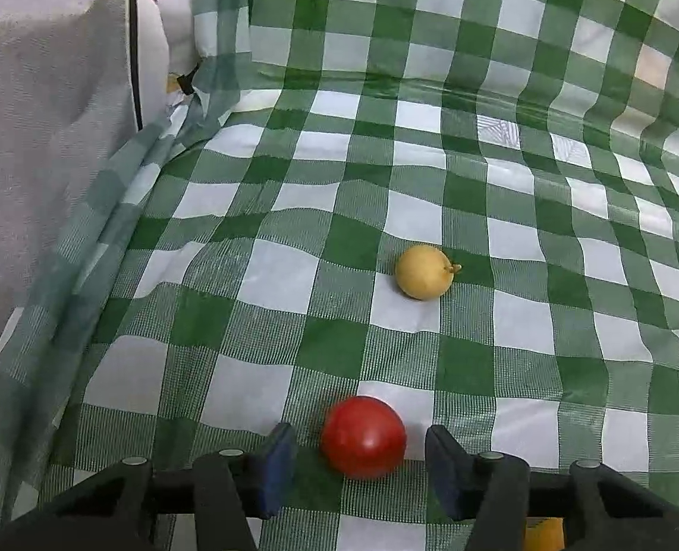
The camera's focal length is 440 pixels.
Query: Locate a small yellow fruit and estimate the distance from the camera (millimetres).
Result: (423, 272), 194 mm
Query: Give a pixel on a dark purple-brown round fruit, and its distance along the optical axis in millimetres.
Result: not visible
